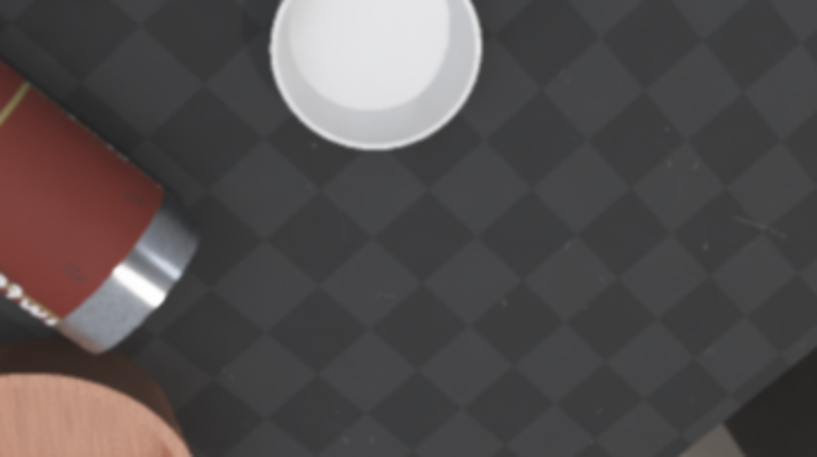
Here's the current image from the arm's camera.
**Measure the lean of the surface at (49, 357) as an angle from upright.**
16 deg.

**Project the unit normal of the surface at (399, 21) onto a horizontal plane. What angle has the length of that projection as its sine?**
0 deg.

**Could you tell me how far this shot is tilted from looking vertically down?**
27 deg.

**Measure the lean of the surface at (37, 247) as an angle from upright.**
86 deg.

